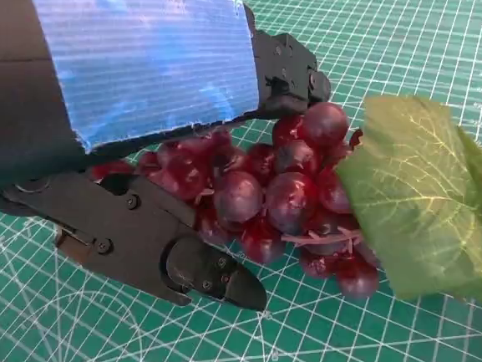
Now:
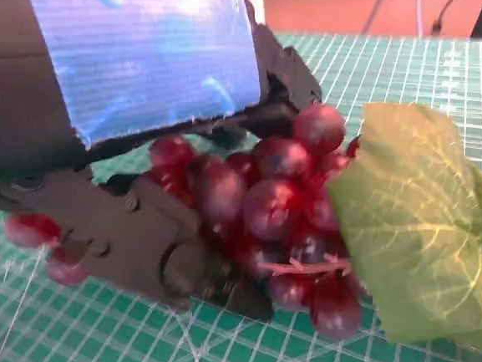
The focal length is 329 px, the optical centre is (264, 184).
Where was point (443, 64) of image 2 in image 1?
out of view
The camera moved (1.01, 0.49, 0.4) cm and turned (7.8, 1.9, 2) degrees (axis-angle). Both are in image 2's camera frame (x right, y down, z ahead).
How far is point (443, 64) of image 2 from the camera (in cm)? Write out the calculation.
Same point in image 1: out of view, so can't triangulate
Depth ≈ 23.3 cm
